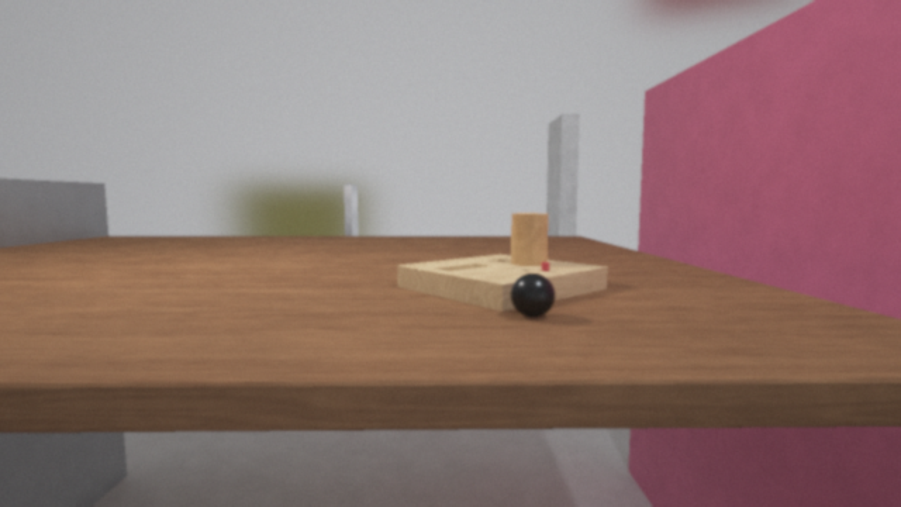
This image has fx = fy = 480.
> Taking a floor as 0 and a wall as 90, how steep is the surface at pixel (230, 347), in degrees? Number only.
0
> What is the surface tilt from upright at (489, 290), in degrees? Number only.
1
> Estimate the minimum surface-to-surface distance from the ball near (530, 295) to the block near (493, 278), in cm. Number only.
1.2
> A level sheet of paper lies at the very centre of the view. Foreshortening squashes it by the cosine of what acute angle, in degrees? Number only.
84
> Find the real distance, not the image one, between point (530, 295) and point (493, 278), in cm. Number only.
7.8
